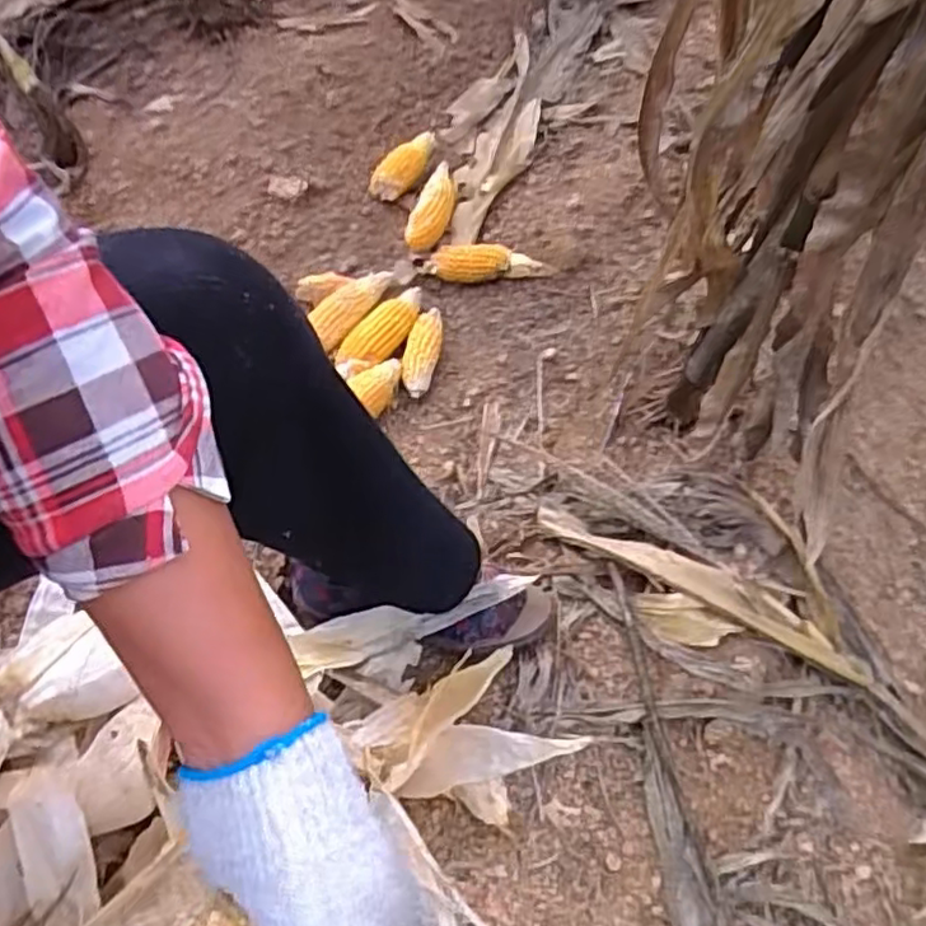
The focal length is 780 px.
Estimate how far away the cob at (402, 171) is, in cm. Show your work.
Endpoints: (373, 198), (435, 135)
Real size ≈ 11.8 cm
Apparent size = √((435 - 373)² + (198 - 135)²) = 88 px
Distance = focal length × real size / apparent size = 780 × 11.8 / 88 = 104.6 cm
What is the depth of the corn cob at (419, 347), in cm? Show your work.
Endpoints: (436, 308), (410, 397)
Real size ≈ 10.7 cm
Apparent size = √((436 - 410)² + (397 - 308)²) = 93 px
Distance = focal length × real size / apparent size = 780 × 10.7 / 93 = 89.7 cm
